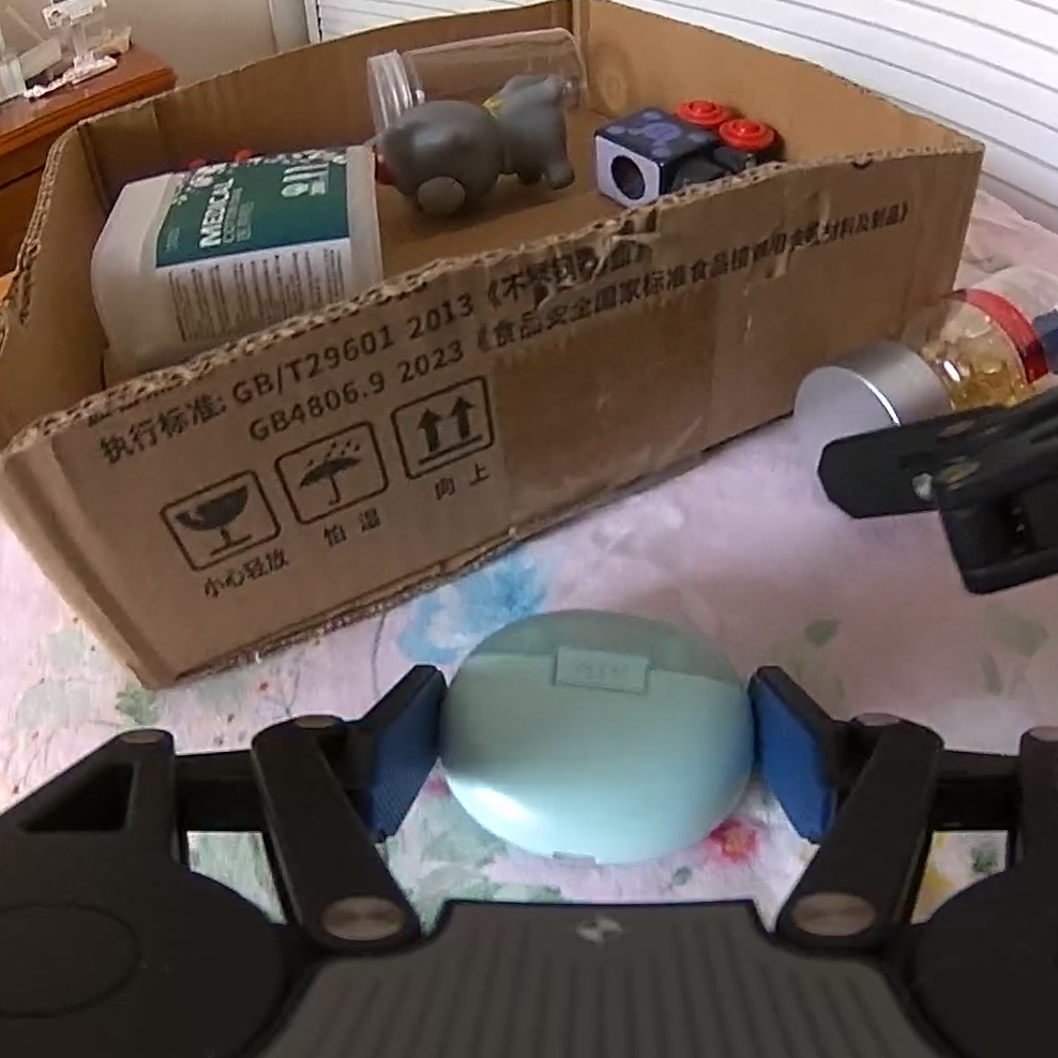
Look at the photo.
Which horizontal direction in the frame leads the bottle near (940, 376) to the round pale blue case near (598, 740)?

left

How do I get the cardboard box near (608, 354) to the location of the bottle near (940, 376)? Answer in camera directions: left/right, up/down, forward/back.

right 78mm / down 2mm / forward 8mm

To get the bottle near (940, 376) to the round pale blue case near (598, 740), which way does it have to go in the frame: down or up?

down

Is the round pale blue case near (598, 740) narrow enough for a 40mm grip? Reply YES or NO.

NO

